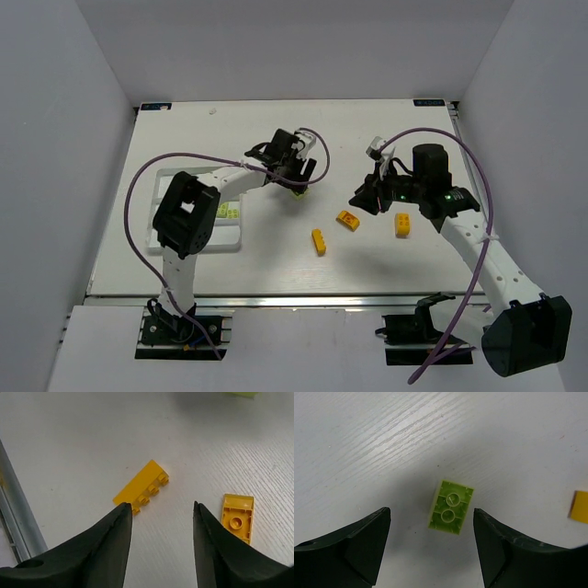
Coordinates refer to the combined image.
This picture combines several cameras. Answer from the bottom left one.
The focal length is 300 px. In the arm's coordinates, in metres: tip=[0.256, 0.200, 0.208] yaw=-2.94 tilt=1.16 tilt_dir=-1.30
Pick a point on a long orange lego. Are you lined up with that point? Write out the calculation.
Long orange lego: pixel (141, 487)
Going straight down, the gripper lands at: (198, 537)
Gap right in the image ≈ -0.058 m
Gap up in the image ≈ 0.053 m
Image right, in the arm's axes = (cos(yaw), sin(yaw)) = (cos(-2.94), sin(-2.94)) = (-0.980, -0.200)
Image up, in the arm's axes = (-sin(yaw), cos(yaw)) = (0.200, -0.980)
Move = gap right × image right + gap up × image up = -0.058 × (-0.980, -0.200) + 0.053 × (0.200, -0.980) = (0.067, -0.040) m
Goal = tip + move = (0.256, 0.200) + (0.067, -0.040) = (0.323, 0.160) m
Length of the move = √(0.067² + (-0.040)²) = 0.078 m
Lined up (within 0.02 m)? 0.078 ≥ 0.02, so no
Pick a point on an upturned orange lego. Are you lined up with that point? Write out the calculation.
Upturned orange lego: pixel (237, 517)
Going straight down, the gripper lands at: (198, 537)
Gap right in the image ≈ 0.044 m
Gap up in the image ≈ 0.020 m
Image right, in the arm's axes = (cos(yaw), sin(yaw)) = (cos(-2.94), sin(-2.94)) = (-0.980, -0.200)
Image up, in the arm's axes = (-sin(yaw), cos(yaw)) = (0.200, -0.980)
Move = gap right × image right + gap up × image up = 0.044 × (-0.980, -0.200) + 0.020 × (0.200, -0.980) = (-0.039, -0.028) m
Goal = tip + move = (0.256, 0.200) + (-0.039, -0.028) = (0.217, 0.172) m
Length of the move = √((-0.039)² + (-0.028)²) = 0.048 m
Lined up (within 0.02 m)? 0.048 ≥ 0.02, so no
